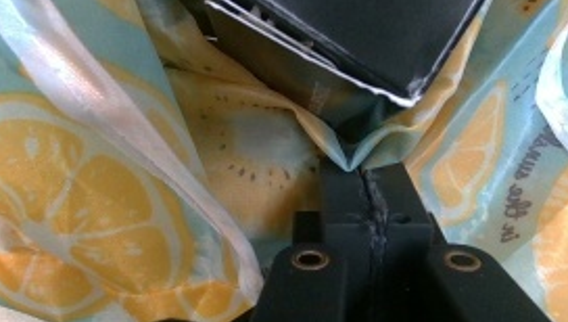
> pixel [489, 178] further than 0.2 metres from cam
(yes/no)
No
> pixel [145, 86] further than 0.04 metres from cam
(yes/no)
Yes
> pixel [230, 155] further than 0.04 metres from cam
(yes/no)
Yes
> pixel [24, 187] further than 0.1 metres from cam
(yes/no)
No
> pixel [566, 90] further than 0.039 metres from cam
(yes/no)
Yes
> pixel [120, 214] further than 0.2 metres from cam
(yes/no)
No
